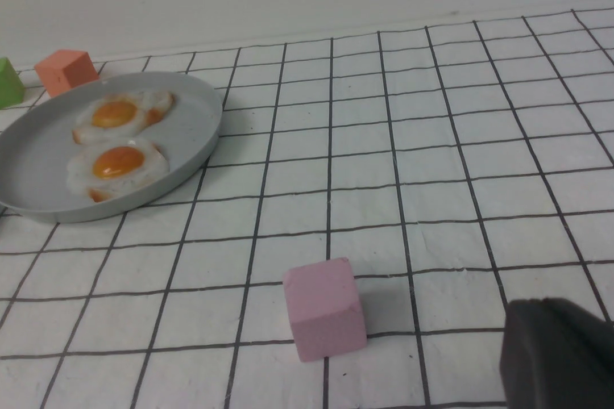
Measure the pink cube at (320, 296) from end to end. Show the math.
True span ≈ 4.7 cm
Opposite edges: (313, 264), (335, 355)
Span in pixels = √((335 − 313)² + (355 − 264)²) = 94 px
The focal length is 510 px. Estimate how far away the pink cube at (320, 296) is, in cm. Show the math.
Distance from the camera = focal length × true span / span in pixels = 510 × 4.7 / 94 = 25.5 cm
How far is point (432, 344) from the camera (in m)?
0.26
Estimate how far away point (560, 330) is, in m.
0.10
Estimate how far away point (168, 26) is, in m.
0.55
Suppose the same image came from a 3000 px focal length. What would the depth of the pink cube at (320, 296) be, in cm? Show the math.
Distance from the camera = focal length × true span / span in pixels = 3000 × 4.7 / 94 = 150.0 cm
